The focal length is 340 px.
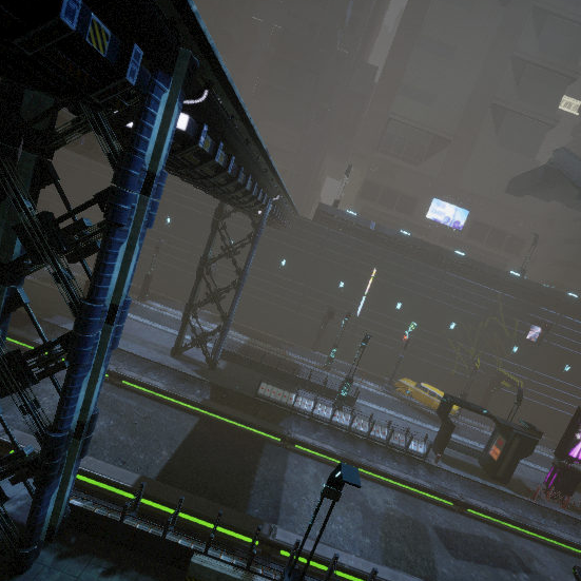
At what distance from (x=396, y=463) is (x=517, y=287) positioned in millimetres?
23107

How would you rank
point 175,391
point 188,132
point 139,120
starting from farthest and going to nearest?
point 175,391
point 188,132
point 139,120

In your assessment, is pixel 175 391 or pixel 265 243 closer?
pixel 175 391

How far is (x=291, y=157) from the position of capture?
4664 centimetres

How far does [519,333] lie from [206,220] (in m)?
32.6

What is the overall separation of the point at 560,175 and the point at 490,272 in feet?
34.1

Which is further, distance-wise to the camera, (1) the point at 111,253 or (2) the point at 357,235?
(2) the point at 357,235

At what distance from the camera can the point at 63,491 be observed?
27.3 ft

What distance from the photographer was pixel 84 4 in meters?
4.53

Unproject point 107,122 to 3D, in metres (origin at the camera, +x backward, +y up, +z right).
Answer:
(-6.68, 3.16, -3.46)

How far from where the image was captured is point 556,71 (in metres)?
43.2

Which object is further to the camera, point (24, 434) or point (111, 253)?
point (24, 434)

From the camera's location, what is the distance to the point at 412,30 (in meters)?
47.0

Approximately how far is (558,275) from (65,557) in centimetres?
5320

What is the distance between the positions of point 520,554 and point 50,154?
80.3ft

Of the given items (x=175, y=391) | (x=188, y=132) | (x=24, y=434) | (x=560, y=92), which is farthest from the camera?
(x=560, y=92)

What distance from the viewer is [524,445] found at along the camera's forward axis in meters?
19.5

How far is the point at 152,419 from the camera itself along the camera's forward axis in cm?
1655

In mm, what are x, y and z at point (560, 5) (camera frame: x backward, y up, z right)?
(-42455, 35437, 33747)

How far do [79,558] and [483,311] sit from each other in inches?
1347

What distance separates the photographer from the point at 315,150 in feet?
153

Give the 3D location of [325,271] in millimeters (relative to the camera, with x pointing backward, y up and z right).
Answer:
(-33411, 1822, 3497)

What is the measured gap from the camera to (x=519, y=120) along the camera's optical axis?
147 feet
